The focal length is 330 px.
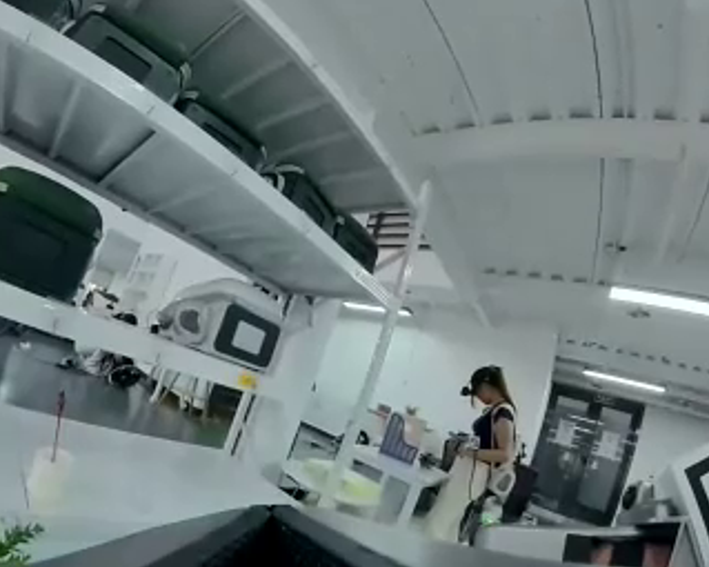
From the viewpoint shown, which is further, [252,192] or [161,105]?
[252,192]

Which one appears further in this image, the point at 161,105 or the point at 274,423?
the point at 274,423

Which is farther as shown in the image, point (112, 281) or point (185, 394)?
point (112, 281)

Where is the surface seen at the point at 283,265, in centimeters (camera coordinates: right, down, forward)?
(-26.5, -7.1, 125.7)

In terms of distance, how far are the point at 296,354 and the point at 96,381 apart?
264.6cm

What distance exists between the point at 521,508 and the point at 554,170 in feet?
9.970

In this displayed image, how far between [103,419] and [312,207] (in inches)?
88.91

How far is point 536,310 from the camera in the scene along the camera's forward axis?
417.6cm

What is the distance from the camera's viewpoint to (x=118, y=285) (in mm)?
4471

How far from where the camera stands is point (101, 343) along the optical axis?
461 millimetres

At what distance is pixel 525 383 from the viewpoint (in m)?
4.266

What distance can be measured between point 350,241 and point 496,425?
4.942 feet

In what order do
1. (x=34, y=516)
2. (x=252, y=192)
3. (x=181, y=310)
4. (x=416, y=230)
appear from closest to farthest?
(x=34, y=516)
(x=252, y=192)
(x=181, y=310)
(x=416, y=230)

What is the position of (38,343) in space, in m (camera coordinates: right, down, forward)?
(-3.606, 0.594, 2.748)

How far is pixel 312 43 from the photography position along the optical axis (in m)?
1.558

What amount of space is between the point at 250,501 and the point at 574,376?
19.265 ft

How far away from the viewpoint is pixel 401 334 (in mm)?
5062

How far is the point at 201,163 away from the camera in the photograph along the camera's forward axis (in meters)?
0.635

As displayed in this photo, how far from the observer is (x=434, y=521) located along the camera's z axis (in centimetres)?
184.3

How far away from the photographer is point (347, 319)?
5.276 metres

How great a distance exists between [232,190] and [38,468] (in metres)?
0.753

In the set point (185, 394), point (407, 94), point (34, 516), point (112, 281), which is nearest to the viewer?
point (34, 516)

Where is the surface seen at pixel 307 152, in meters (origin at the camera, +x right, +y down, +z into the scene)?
(-0.165, -0.511, 1.280)
